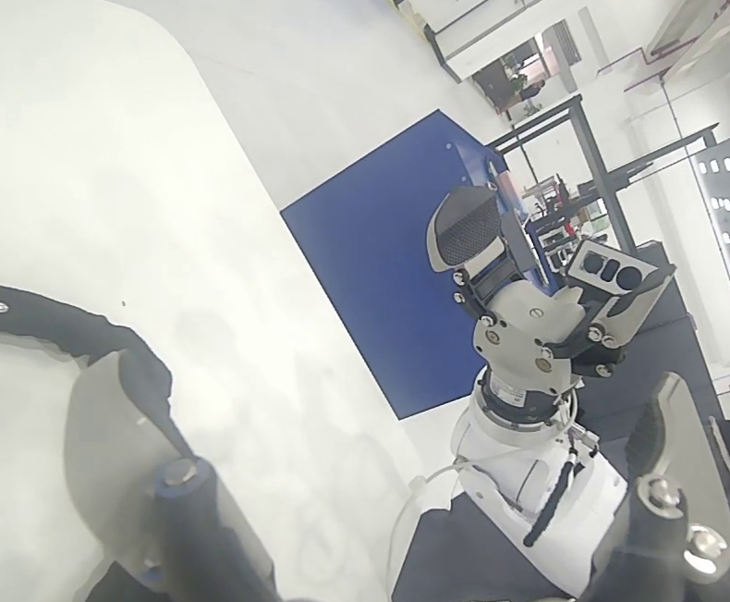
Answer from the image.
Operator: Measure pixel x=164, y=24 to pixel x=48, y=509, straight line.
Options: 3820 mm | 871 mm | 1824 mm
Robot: 1824 mm
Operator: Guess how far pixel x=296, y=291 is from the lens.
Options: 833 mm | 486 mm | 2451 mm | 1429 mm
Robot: 486 mm
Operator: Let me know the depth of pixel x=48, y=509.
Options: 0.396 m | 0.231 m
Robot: 0.231 m
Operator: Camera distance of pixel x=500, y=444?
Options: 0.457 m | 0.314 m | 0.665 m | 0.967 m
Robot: 0.314 m
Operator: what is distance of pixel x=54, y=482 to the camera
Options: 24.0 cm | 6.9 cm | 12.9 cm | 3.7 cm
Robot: 24.0 cm
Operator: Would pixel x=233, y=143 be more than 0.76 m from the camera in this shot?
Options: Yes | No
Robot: No
